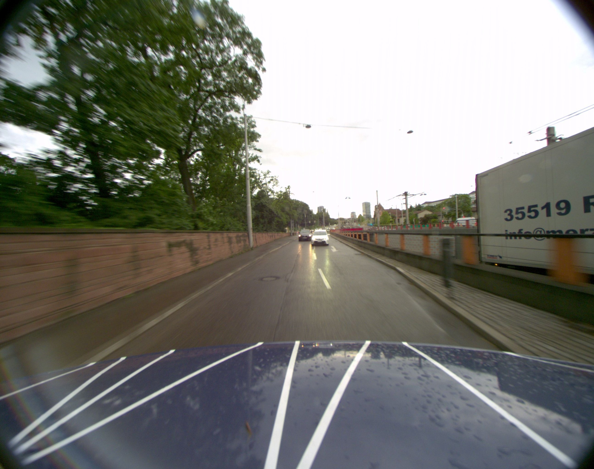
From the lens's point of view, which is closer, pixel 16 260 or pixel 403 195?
pixel 16 260

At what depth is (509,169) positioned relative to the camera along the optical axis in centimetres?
570

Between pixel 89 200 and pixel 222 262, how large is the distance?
5868mm

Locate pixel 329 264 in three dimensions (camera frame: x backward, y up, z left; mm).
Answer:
(-10477, -1368, -1594)

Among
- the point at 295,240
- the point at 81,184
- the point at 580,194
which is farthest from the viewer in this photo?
the point at 295,240

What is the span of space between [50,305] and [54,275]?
0.50 m

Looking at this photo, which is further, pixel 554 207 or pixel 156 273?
pixel 156 273

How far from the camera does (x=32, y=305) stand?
3.25 metres

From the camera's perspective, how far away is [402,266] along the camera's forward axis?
8603 millimetres

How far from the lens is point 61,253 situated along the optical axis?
3748mm

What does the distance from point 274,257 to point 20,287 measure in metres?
11.2

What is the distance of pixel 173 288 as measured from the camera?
6255 millimetres

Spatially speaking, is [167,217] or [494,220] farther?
[167,217]

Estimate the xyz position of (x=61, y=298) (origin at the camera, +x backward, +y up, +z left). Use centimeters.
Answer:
(-365, -107, 414)

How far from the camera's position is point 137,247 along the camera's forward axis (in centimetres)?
559

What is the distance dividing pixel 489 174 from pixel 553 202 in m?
2.00

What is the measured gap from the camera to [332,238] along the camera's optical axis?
32939 millimetres

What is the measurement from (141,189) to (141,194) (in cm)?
239

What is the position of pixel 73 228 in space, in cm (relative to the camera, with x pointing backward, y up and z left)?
(-531, 21, 572)

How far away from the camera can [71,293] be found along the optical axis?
12.6 ft

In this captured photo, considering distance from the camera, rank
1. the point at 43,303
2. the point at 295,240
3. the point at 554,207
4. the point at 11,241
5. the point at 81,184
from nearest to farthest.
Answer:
the point at 11,241
the point at 43,303
the point at 554,207
the point at 81,184
the point at 295,240

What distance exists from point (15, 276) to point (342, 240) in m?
24.8

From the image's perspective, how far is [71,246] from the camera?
3912mm
